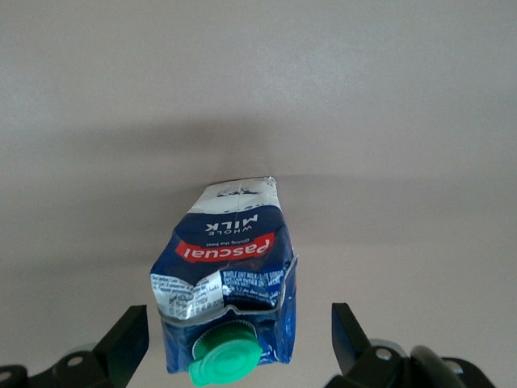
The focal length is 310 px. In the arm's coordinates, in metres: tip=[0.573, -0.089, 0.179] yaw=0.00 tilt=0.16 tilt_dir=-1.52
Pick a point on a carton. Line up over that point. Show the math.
Carton: pixel (230, 267)
Going straight down, the gripper lands at: (239, 309)
Error right in the image ≈ -0.003 m
Error up in the image ≈ 0.029 m
Image right, in the arm's axes = (cos(yaw), sin(yaw)) = (cos(0.00), sin(0.00)) = (1.000, 0.000)
Image up, in the arm's axes = (-sin(yaw), cos(yaw)) = (0.000, 1.000)
Move = error right × image right + error up × image up = -0.003 × (1.000, 0.000) + 0.029 × (0.000, 1.000) = (-0.003, 0.029) m
Target = tip + move = (0.573, -0.089) + (-0.003, 0.029) = (0.570, -0.060) m
Distance to move = √((-0.003)² + 0.029²) = 0.029 m
Lined up already (within 0.02 m)? 0.029 ≥ 0.02, so no
